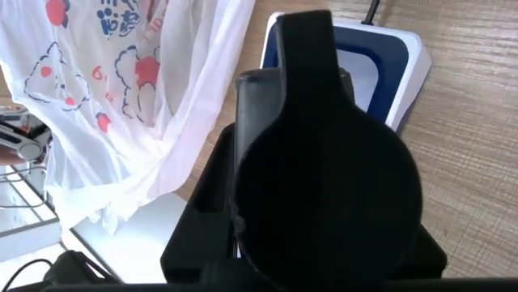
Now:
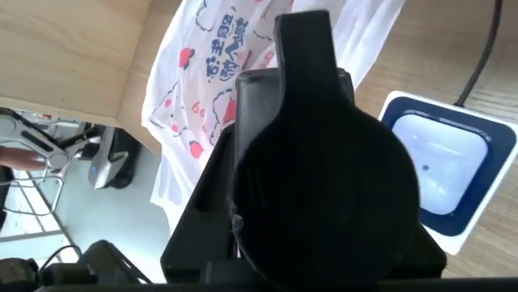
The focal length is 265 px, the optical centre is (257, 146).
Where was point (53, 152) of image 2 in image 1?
[22, 143]
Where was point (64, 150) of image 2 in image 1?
[33, 139]
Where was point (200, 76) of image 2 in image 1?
[94, 35]
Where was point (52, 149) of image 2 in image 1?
[20, 140]
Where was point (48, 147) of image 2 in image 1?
[15, 138]
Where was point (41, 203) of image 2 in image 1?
[33, 194]
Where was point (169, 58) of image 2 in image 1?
[24, 13]
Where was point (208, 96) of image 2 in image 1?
[107, 57]
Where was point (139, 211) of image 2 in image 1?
hidden
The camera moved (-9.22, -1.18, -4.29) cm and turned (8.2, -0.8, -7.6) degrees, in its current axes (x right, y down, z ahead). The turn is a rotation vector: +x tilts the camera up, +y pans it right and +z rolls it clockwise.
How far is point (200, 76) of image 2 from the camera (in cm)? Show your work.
Match in image 1: (94, 35)
Lens distortion: small
With the camera's turn undone = (94, 35) rotated by (-8.2, 0.8, 7.6) degrees = (120, 59)
Shift in x = 120 - 200 = -80 px
Pixels from centre = 120 - 257 = -137 px
Depth = (focal length * move right - pixels from centre * move ahead) / shift = (265 * (-9.22) - (-137) * (-4.29)) / (-80) = (-2443.3 - 587.73) / (-80) = -3031.03 / (-80) = 37.9 cm
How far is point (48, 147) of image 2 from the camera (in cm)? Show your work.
Match in image 1: (15, 138)
Lens distortion: small
With the camera's turn undone = (15, 138) rotated by (-8.2, 0.8, 7.6) degrees = (23, 144)
Shift in x = 23 - 48 = -25 px
Pixels from centre = 23 - 257 = -234 px
Depth = (focal length * move right - pixels from centre * move ahead) / shift = (265 * (-9.22) - (-234) * (-4.29)) / (-25) = (-2443.3 - 1003.86) / (-25) = -3447.16 / (-25) = 137.9 cm
